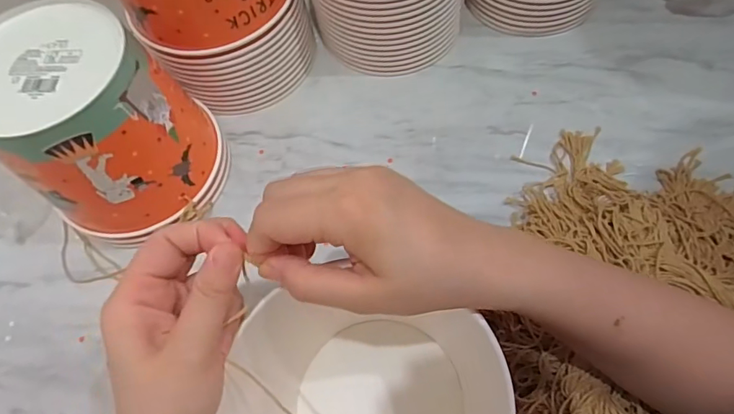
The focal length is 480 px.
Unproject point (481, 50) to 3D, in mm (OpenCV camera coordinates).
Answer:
(129, -175, 535)

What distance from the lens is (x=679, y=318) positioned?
27.5 cm

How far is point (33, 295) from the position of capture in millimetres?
465

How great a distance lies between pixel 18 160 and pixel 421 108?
34.1 cm

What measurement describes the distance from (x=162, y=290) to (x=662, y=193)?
0.42 m

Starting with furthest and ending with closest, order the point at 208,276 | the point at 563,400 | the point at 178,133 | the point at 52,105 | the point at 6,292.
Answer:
1. the point at 6,292
2. the point at 178,133
3. the point at 52,105
4. the point at 563,400
5. the point at 208,276

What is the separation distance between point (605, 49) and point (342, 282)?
0.43 m

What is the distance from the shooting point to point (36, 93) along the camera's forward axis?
1.223 ft

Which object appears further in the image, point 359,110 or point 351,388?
point 359,110

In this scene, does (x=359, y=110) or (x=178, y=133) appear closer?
(x=178, y=133)

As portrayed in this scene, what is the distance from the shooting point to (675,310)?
275 millimetres

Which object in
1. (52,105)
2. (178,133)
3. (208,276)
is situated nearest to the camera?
(208,276)

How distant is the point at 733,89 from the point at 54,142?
1.982ft

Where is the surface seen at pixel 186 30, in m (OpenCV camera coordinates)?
(-0.154, -0.153, 0.437)

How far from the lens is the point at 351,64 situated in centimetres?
54.0

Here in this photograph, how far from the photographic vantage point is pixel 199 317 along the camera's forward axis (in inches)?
9.99

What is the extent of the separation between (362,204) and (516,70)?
0.35 m

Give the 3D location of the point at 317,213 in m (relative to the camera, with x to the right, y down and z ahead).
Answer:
(-0.023, 0.003, 0.236)

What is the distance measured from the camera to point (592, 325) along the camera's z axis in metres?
0.26

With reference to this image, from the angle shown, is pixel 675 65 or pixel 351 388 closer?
pixel 351 388

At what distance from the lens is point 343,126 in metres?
0.50

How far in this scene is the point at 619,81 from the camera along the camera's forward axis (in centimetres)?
49.3

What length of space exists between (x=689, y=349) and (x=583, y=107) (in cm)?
28.3
